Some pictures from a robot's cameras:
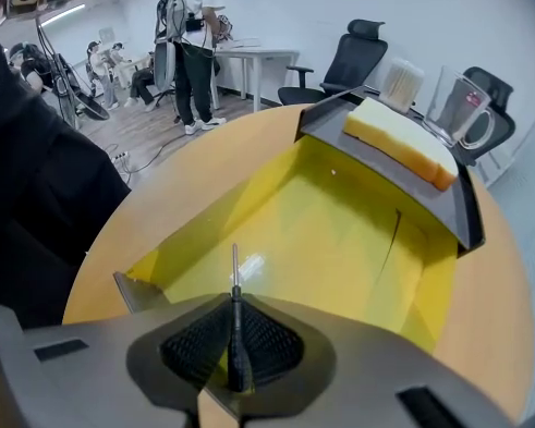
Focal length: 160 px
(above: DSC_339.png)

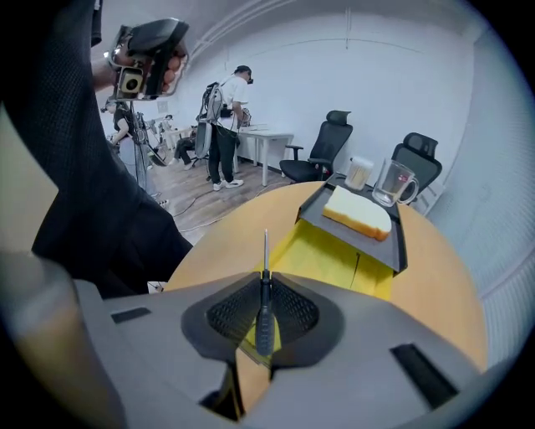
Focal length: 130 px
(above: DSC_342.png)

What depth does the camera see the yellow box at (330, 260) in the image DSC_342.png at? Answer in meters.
roughly 0.221 m

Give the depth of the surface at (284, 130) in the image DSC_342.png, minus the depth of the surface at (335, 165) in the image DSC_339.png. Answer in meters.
1.556 m

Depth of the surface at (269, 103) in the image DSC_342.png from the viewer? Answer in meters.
roughly 1.679 m

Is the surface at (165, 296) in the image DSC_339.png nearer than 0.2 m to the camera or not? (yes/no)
yes

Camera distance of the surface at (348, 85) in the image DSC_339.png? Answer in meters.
roughly 1.024 m

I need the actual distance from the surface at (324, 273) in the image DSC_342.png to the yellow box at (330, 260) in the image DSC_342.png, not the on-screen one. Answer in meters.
roughly 0.030 m

